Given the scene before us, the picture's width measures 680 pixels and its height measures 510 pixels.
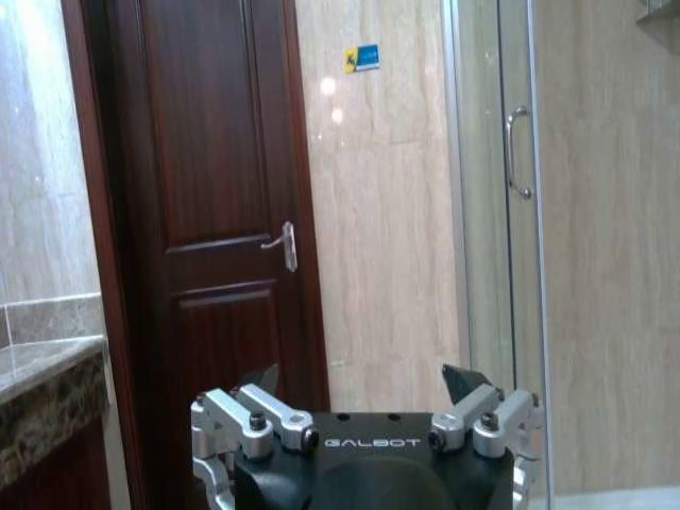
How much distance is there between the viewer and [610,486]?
1.368 metres

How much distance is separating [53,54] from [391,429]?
1.785 meters

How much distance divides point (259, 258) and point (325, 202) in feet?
1.132

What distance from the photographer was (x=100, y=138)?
132.1cm

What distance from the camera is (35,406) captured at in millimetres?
1067

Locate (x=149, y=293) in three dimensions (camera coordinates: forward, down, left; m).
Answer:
(1.463, 0.105, 0.833)

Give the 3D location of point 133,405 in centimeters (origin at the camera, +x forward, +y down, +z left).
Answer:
(139.4, 44.1, 86.1)

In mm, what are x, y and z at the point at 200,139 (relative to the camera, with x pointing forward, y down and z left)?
(1411, -373, 593)

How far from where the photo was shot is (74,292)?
139.7 cm

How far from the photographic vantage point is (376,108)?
4.241ft

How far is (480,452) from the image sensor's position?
0.135 metres

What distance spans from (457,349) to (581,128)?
77.0 cm

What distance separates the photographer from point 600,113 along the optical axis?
1.272 meters

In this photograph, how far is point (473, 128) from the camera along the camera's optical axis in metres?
1.231

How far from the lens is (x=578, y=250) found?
1.312 meters

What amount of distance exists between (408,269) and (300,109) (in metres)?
0.606

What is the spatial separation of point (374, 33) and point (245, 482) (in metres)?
1.351

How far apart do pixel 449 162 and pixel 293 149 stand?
58.5 centimetres
